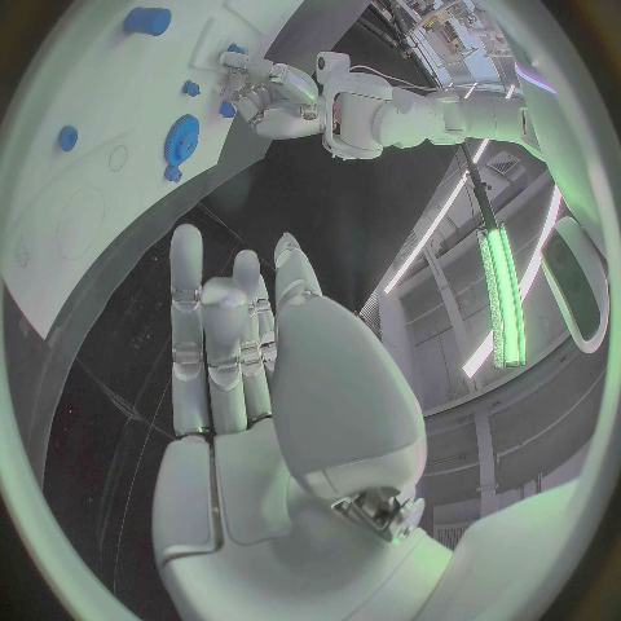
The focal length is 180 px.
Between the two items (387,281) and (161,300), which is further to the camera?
(387,281)

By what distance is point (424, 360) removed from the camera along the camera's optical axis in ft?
7.65

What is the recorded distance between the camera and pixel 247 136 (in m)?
0.36

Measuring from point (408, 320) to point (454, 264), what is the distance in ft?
3.75

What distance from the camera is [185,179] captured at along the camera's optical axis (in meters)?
0.24

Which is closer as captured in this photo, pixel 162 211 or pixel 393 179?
pixel 162 211

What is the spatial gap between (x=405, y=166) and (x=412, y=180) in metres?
0.11

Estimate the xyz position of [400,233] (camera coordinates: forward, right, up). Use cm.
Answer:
(119.6, 75.0, 47.9)

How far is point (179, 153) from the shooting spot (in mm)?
158

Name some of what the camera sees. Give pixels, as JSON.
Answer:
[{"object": "long green-lit strip lamp", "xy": [502, 291]}]

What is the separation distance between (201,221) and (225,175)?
388 mm

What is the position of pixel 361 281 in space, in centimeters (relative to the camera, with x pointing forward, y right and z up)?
(134.4, 45.6, 18.2)

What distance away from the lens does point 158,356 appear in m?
0.57

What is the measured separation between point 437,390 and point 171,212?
3021 millimetres

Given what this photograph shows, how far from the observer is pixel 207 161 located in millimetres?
270

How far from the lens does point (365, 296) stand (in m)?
1.42

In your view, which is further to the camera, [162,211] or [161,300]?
[161,300]

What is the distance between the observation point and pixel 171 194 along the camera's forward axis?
225 mm
